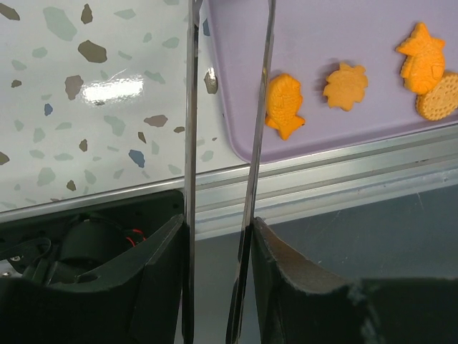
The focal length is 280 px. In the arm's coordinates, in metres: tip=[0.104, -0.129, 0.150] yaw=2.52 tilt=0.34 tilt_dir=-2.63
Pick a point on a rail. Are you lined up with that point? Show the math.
Rail: at (322, 179)
Going straight down, the gripper lands at: (201, 125)
Gap right in the picture ≈ 0.136 m
Gap up in the picture ≈ -0.072 m
Picture right, in the arm's axes = (cos(yaw), sin(yaw)) = (cos(2.52), sin(2.52)) = (-0.813, 0.582)
Picture up, in the arm's axes = (-sin(yaw), cos(yaw)) = (-0.582, -0.813)
Move = gap right × picture right + gap up × picture up = 0.136 × (-0.813, 0.582) + (-0.072) × (-0.582, -0.813) = (-0.069, 0.138) m
New position = tip + move = (0.104, -0.129) + (-0.069, 0.138) = (0.035, 0.009) m
Distance to move = √((-0.069)² + 0.138²) = 0.154 m
Lined up (within 0.02 m)? 0.154 ≥ 0.02, so no
